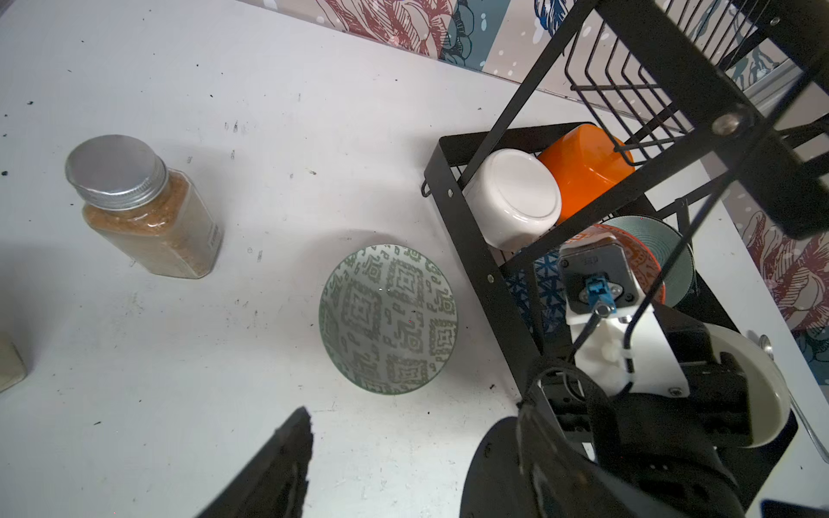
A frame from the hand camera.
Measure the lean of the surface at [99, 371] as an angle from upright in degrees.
roughly 90°
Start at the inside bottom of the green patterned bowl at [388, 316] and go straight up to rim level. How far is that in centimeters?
roughly 4.5 cm
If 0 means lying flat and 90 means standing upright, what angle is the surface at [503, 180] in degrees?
roughly 1°
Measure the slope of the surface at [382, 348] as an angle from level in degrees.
roughly 15°
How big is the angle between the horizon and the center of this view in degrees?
roughly 61°
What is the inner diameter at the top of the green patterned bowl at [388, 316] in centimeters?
roughly 10.9 cm
